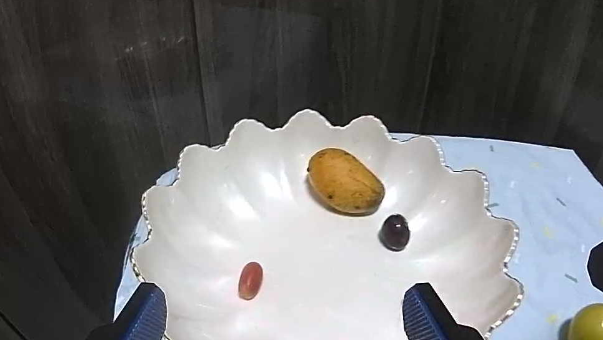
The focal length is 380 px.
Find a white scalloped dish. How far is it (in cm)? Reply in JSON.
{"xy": [227, 213], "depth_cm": 33.8}
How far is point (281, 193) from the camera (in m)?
0.36
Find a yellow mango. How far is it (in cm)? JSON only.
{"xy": [345, 181], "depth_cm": 33.7}
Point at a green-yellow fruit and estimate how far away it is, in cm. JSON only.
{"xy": [592, 330], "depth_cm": 21.1}
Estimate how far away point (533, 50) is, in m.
0.46
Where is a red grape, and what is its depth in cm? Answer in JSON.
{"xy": [250, 280], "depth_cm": 28.2}
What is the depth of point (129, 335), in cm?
8.6
